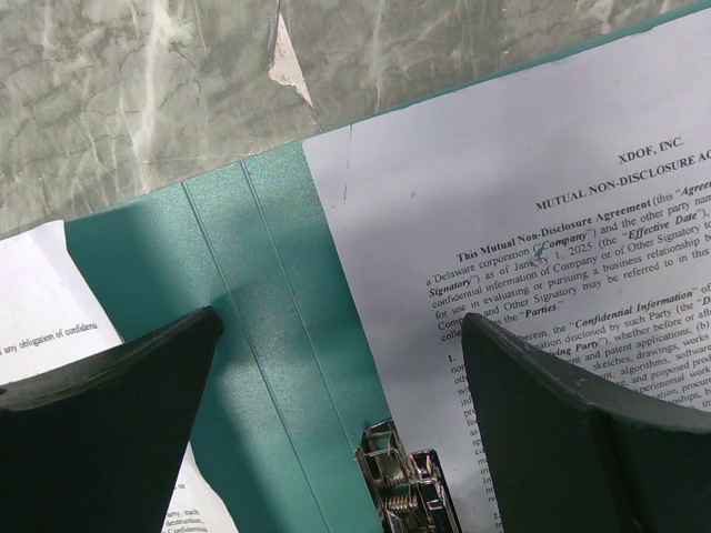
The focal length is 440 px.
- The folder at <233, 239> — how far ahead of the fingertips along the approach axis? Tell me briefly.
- Roughly 0.7 inches.
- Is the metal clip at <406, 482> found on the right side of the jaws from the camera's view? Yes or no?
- Yes.
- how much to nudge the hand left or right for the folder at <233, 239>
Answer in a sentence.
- It's 1.4 inches to the left.
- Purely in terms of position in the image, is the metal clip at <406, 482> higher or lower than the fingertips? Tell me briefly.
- The metal clip at <406, 482> is lower in the image.
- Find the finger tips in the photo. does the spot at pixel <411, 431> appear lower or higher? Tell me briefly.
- The spot at pixel <411, 431> is lower in the photo.
